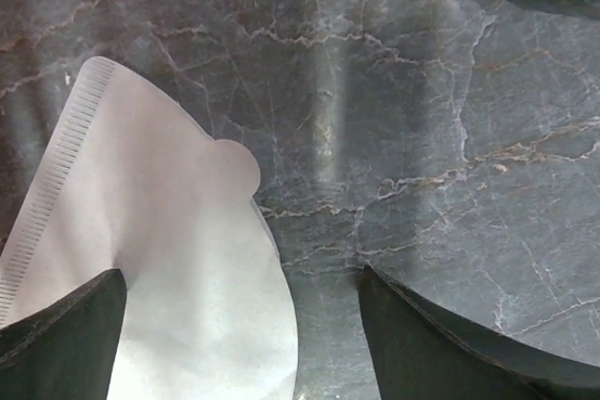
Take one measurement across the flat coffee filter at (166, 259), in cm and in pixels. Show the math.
Physical span ~ 9.3 cm
Edges: (25, 199), (295, 315)
Span in the image = sqrt((295 - 25)**2 + (315 - 199)**2) = 294 px
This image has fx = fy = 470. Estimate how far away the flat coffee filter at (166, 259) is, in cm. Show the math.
Distance = focal length * physical span / span in the image = 470 * 9.3 / 294 = 14.9 cm
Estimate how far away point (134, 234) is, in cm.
14.5
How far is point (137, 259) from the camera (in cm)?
14.9
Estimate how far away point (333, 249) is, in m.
0.15
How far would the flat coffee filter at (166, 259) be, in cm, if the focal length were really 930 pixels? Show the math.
Distance = focal length * physical span / span in the image = 930 * 9.3 / 294 = 29.4 cm
